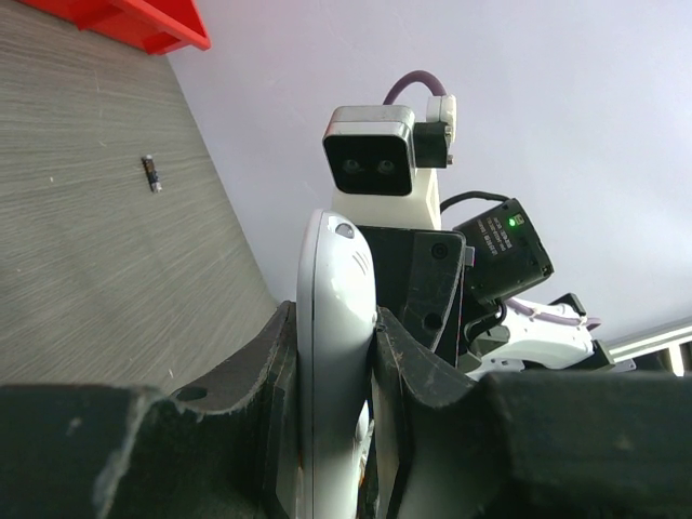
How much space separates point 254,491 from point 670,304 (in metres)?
0.917

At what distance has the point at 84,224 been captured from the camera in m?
0.348

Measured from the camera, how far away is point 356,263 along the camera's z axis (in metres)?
0.105

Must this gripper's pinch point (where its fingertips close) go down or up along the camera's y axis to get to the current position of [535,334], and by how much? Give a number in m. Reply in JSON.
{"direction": "down", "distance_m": 0.050}

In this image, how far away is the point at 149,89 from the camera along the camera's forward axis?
549mm

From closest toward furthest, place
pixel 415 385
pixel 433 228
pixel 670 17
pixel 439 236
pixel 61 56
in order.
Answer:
pixel 415 385 → pixel 439 236 → pixel 433 228 → pixel 61 56 → pixel 670 17

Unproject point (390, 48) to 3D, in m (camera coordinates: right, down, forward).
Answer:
(0.069, -0.337, 0.665)

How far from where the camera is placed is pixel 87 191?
0.364 m

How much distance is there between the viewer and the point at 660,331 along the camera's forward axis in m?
0.770

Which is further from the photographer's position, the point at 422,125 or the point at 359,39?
the point at 359,39

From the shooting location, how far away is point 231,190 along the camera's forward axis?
0.730m

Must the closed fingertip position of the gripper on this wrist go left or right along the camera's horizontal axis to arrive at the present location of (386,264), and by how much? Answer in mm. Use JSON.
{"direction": "right", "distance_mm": 22}

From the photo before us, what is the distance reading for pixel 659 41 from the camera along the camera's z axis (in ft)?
2.126

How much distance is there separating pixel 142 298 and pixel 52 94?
0.192 m

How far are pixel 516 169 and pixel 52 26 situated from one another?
2.113 ft

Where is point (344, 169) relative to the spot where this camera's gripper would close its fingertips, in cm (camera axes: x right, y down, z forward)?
(0.2, -6.5, 6.5)

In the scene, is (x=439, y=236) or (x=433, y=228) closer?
(x=439, y=236)

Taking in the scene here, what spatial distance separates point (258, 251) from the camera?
756 millimetres

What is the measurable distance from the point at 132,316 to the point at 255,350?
317 mm

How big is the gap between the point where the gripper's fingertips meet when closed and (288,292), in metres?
0.638

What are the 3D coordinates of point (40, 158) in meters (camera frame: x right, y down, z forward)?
(-0.237, -0.080, 0.325)

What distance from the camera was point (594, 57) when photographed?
0.657 m

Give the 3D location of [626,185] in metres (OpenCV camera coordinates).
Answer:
(0.471, -0.129, 0.707)

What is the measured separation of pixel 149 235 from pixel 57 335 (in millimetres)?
169

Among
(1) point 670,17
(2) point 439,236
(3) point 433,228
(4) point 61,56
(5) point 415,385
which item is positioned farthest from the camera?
(1) point 670,17

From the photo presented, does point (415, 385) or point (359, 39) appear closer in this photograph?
point (415, 385)

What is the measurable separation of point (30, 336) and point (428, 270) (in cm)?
25.3
